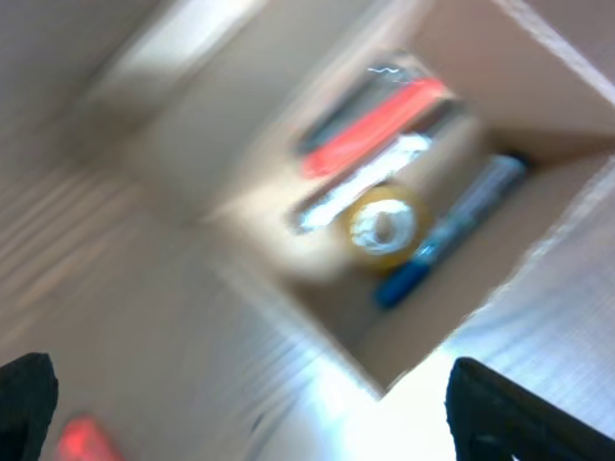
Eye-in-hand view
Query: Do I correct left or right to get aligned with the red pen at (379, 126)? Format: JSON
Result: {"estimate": "right"}
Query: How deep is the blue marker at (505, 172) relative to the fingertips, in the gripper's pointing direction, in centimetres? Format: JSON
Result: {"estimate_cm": 20.2}
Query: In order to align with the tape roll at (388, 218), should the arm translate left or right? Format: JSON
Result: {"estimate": "right"}
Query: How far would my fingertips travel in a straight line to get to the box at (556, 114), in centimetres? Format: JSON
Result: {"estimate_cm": 24.9}
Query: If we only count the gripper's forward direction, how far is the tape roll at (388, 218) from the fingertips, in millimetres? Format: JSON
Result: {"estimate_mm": 195}
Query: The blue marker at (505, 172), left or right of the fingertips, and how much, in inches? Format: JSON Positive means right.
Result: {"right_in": 7.0}
